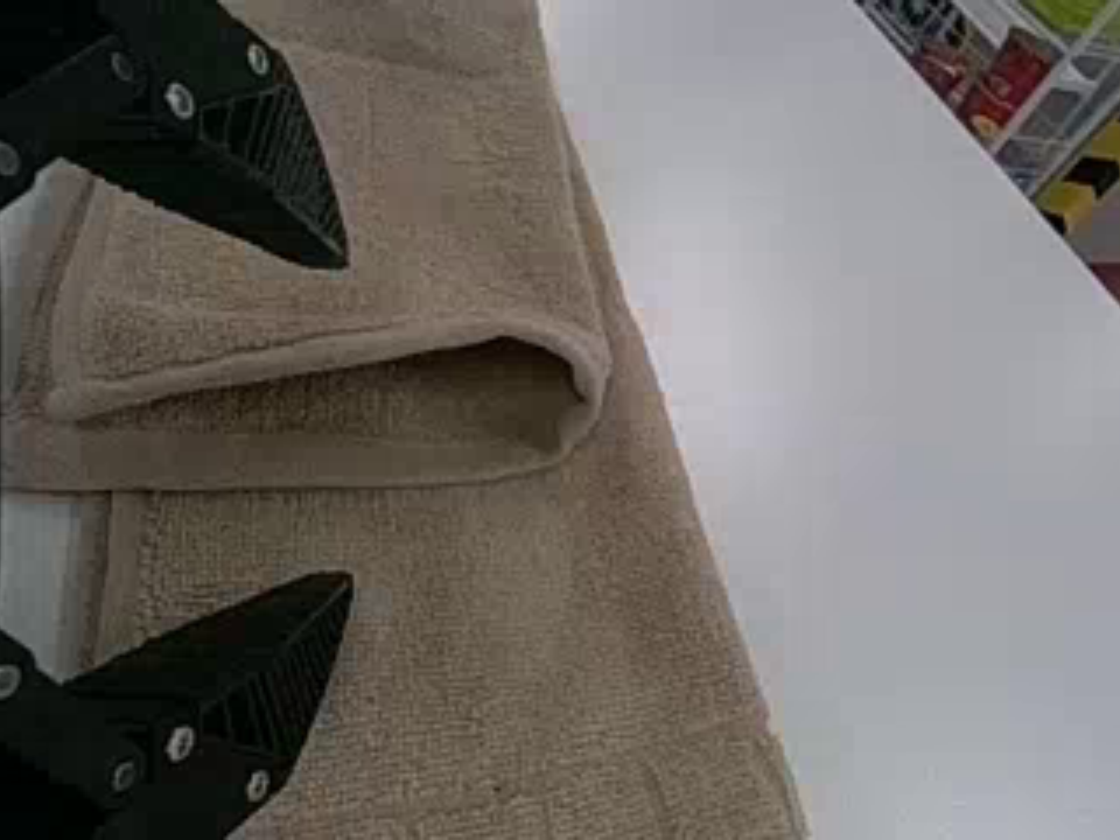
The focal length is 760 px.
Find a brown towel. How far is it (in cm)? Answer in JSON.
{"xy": [544, 708], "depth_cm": 19.6}
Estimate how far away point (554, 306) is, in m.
0.256
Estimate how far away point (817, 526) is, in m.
0.274
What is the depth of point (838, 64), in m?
0.528
